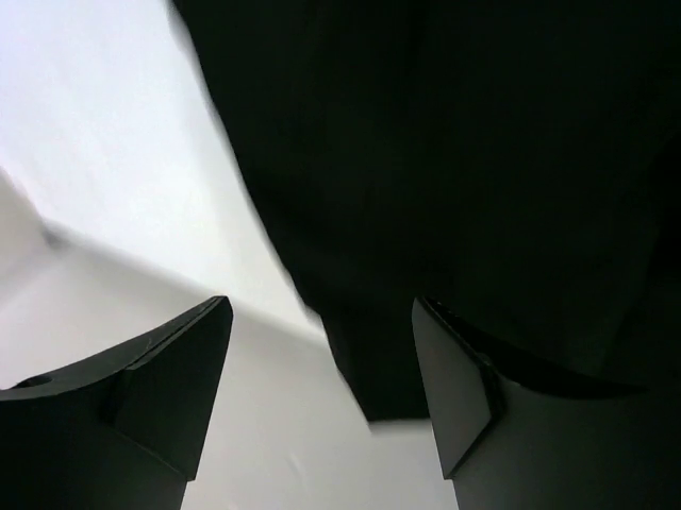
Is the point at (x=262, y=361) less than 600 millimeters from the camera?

Yes.

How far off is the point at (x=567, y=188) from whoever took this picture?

The distance from the camera to the point at (x=567, y=188) is 170 millimeters.

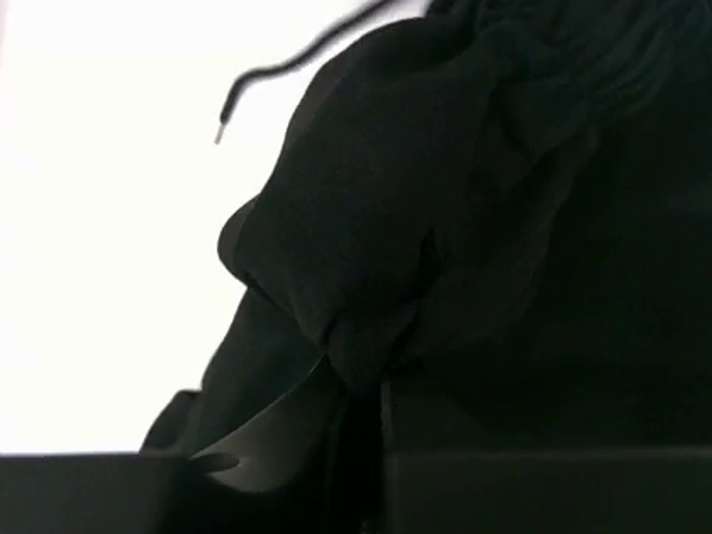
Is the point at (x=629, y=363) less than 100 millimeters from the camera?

No.

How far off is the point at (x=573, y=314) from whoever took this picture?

The distance from the camera to the point at (x=573, y=314) is 184 millimeters.

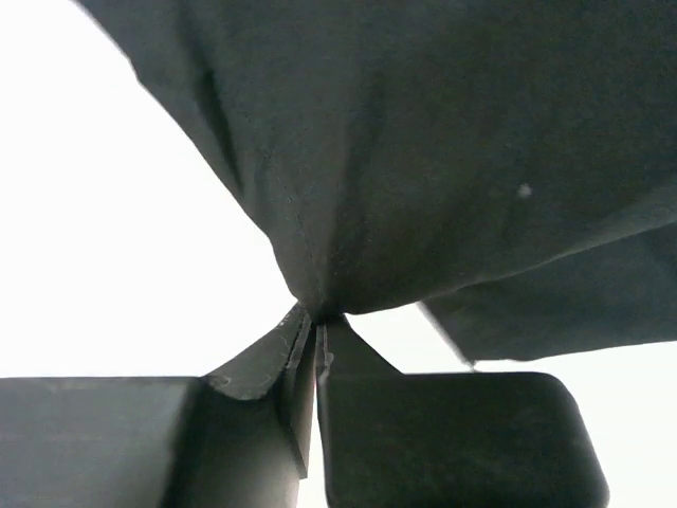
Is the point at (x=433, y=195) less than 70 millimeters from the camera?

No.

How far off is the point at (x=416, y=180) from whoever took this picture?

The distance from the camera to the point at (x=416, y=180) is 150 millimeters.

